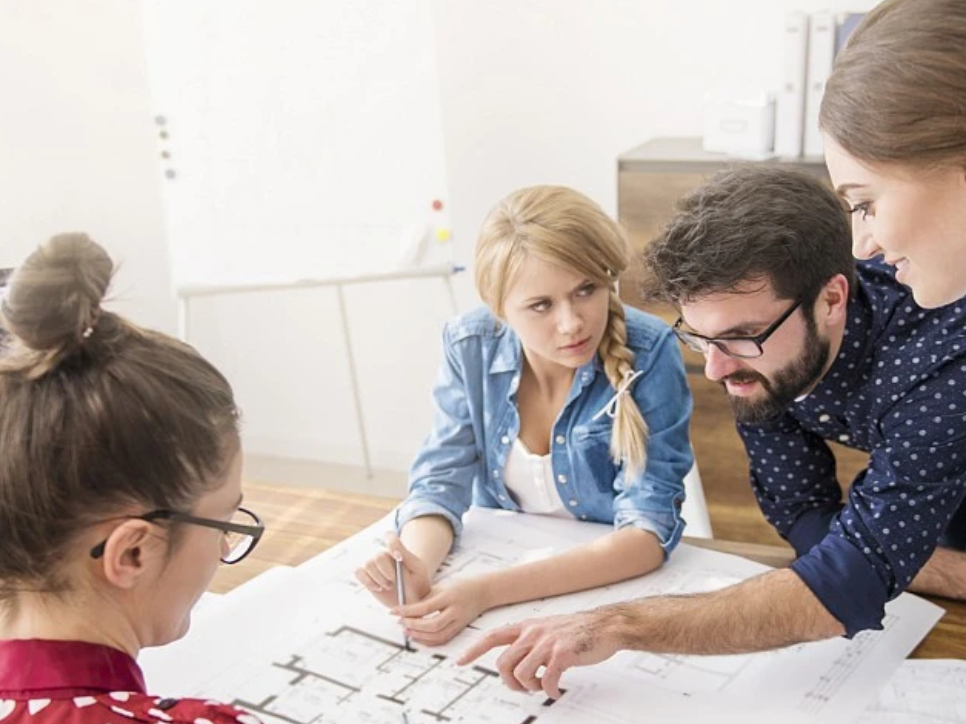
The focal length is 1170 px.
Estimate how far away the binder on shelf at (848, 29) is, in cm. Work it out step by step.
Edges: (863, 12), (834, 53)
Physical span ≈ 11.0 cm
Span in pixels = √((863 − 834)² + (53 − 12)²) = 50 px
Depth = focal length × physical span / span in pixels = 1170 × 11.0 / 50 = 257.4 cm
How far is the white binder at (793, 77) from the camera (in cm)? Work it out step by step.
Edges: (795, 12), (787, 159)
Physical span ≈ 33.3 cm
Span in pixels = √((795 − 787)² + (159 − 12)²) = 147 px
Depth = focal length × physical span / span in pixels = 1170 × 33.3 / 147 = 265.0 cm
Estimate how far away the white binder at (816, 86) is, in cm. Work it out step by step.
Edges: (823, 12), (814, 160)
Physical span ≈ 32.9 cm
Span in pixels = √((823 − 814)² + (160 − 12)²) = 148 px
Depth = focal length × physical span / span in pixels = 1170 × 32.9 / 148 = 260.1 cm
